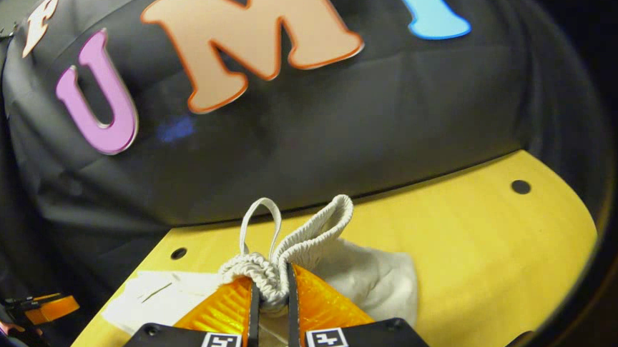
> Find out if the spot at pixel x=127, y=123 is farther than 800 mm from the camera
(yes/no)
no
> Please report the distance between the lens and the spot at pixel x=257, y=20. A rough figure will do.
approximately 254 mm
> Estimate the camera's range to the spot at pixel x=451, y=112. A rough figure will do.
approximately 349 mm
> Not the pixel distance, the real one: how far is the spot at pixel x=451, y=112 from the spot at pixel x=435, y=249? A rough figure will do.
approximately 268 mm
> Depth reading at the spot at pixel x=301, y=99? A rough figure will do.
approximately 331 mm
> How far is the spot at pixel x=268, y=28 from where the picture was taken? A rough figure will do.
approximately 264 mm
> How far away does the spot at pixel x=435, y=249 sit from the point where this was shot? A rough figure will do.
approximately 308 mm
